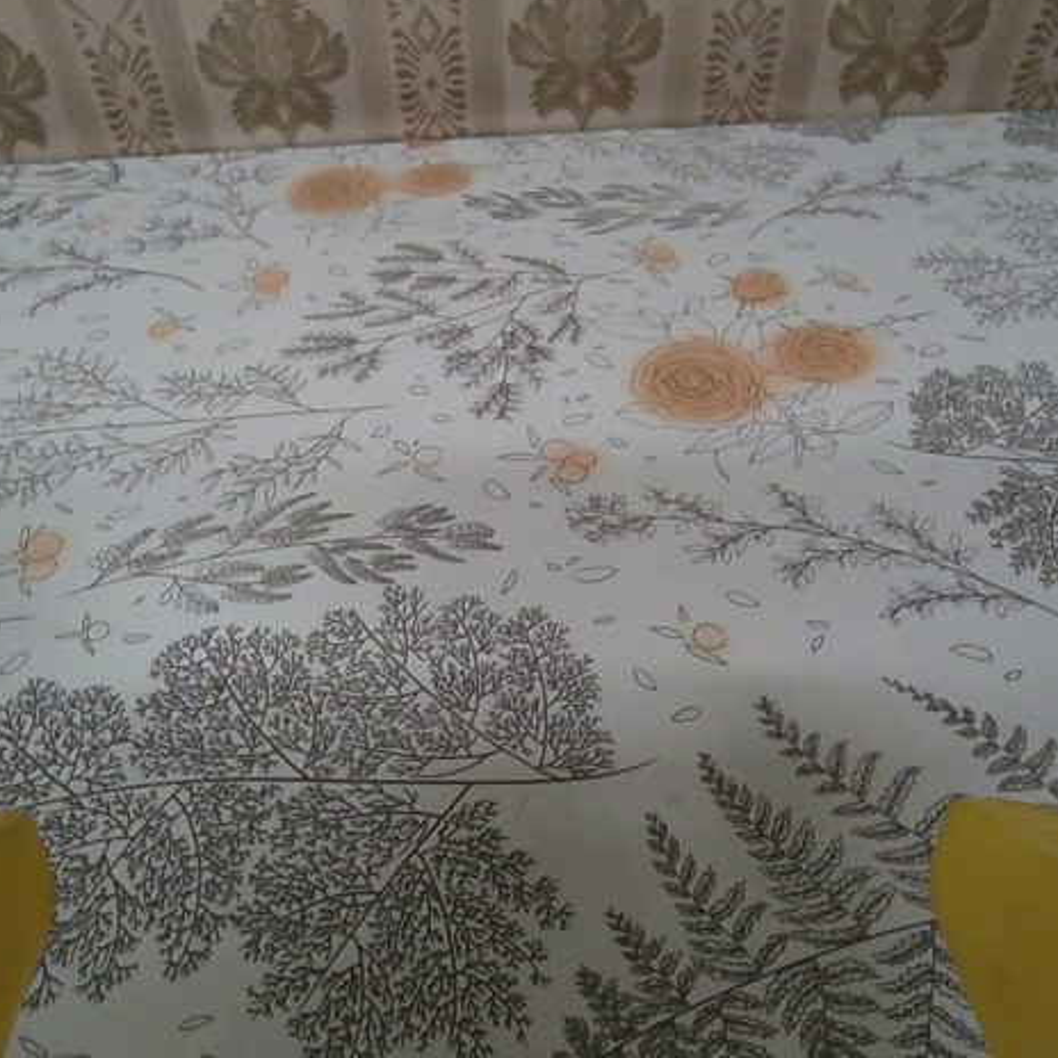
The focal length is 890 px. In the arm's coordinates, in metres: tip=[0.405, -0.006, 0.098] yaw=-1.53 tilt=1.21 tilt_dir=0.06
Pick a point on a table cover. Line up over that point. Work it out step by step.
Table cover: pixel (486, 580)
Going straight down, the gripper lands at: (519, 1053)
Error right in the picture ≈ -0.004 m
Error up in the picture ≈ 0.103 m
Picture right, in the arm's axes = (cos(yaw), sin(yaw)) = (cos(-1.53), sin(-1.53)) = (0.041, -0.999)
Picture up, in the arm's axes = (-sin(yaw), cos(yaw)) = (0.999, 0.041)
Move = error right × picture right + error up × picture up = -0.004 × (0.041, -0.999) + 0.103 × (0.999, 0.041) = (0.103, 0.008) m
New position = tip + move = (0.405, -0.006) + (0.103, 0.008) = (0.508, 0.002) m
Distance to move = √(0.103² + 0.008²) = 0.103 m
Lined up before moving (within 0.02 m)? 0.103 ≥ 0.02, so no
